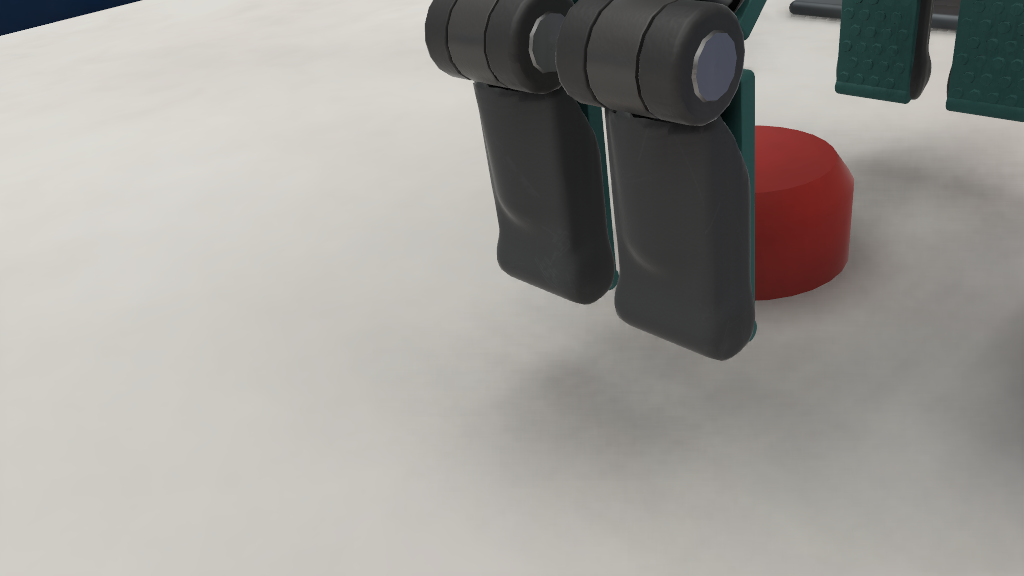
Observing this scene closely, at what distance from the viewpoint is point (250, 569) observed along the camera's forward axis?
14.5 cm

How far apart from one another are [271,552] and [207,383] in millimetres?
58

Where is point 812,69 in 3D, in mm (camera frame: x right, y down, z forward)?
(109, -79, 327)

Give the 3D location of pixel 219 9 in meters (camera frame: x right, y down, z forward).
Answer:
(-0.182, -0.173, 0.558)

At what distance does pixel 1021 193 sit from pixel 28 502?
23.4cm

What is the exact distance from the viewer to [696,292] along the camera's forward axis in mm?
138

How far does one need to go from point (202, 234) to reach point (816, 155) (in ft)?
0.560

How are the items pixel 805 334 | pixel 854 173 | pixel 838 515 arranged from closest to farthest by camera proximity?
1. pixel 838 515
2. pixel 805 334
3. pixel 854 173

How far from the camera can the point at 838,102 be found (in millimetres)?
295

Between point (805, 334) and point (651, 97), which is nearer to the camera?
point (651, 97)

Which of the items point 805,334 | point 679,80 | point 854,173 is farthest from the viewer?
point 854,173

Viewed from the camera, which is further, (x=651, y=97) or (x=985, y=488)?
(x=985, y=488)

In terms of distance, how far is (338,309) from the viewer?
0.215 m

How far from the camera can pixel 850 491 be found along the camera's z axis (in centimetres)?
14.4

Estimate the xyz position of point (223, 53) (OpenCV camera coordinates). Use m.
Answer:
(-0.146, -0.119, 0.455)

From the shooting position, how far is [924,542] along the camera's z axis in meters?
0.134

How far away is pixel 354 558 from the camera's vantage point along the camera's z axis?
144 mm

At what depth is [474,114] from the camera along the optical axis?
327mm

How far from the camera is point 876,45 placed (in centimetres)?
23.1

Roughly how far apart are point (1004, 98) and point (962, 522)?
0.122 m

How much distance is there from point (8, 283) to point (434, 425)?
149 mm

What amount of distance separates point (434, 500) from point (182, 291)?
4.42 inches

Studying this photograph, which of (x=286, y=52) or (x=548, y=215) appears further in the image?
(x=286, y=52)
